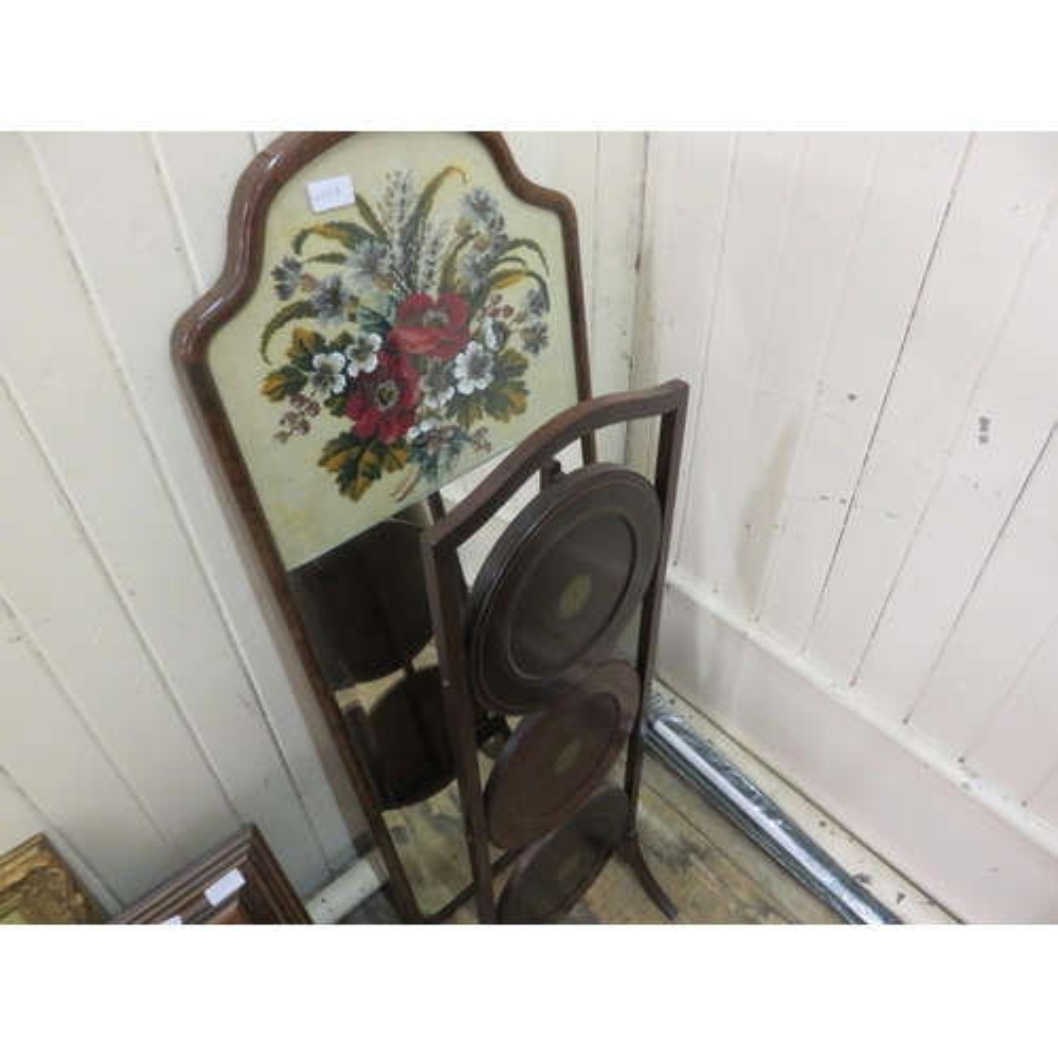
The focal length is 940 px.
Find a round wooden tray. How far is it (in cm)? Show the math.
Position in the image: (561, 587)
Edge pixels: (487, 707), (633, 472)
Apparent size = √((633 − 487)² + (707 − 472)²) = 277 px
Real size ≈ 27.5 cm
Distance from the camera = focal length × real size ÷ apparent size = 940 × 27.5 ÷ 277 = 93.3 cm
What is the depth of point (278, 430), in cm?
93.8
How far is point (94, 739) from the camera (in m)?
1.006
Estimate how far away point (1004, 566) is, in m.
1.082
